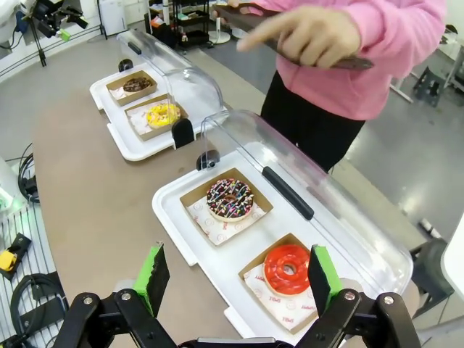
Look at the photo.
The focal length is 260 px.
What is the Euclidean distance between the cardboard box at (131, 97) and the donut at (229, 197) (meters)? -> They're about 0.477 m apart.
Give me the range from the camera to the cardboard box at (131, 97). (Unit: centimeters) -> Approximately 74.7 cm.
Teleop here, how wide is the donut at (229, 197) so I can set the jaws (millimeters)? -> Somewhere near 91 mm.
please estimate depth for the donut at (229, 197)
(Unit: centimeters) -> Roughly 52.3 cm from the viewpoint.
